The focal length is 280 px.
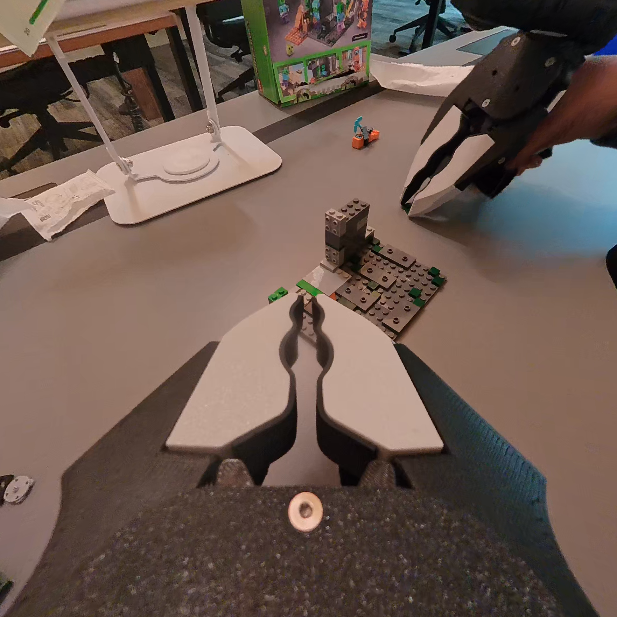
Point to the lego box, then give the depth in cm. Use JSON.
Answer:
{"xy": [316, 43], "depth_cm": 46.8}

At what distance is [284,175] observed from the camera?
1.232 feet

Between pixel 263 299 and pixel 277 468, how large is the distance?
13.7 centimetres

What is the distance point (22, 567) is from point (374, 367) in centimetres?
22.8

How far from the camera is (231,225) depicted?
32.0 centimetres

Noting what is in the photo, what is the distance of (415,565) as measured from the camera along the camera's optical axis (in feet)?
0.138

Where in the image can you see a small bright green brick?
(278, 294)

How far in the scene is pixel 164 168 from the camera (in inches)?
14.95

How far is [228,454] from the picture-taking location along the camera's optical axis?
61mm

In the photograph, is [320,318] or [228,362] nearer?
[228,362]

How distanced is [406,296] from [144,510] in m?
0.227

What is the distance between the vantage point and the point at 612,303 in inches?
9.06

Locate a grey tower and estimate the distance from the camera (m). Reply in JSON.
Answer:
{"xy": [345, 232], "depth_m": 0.239}

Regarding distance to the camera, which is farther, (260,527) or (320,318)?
(320,318)

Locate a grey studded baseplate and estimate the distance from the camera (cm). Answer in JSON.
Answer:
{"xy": [392, 301], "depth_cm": 24.2}

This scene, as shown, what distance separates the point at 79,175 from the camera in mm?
388

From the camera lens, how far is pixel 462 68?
1.743 ft

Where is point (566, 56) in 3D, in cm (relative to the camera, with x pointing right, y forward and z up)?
(17.7, 19.9, 17.3)

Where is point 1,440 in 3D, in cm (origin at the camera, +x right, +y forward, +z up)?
(-21.3, 19.4, -9.2)

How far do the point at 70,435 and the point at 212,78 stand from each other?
3378 mm

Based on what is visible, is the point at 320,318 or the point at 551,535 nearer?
the point at 551,535
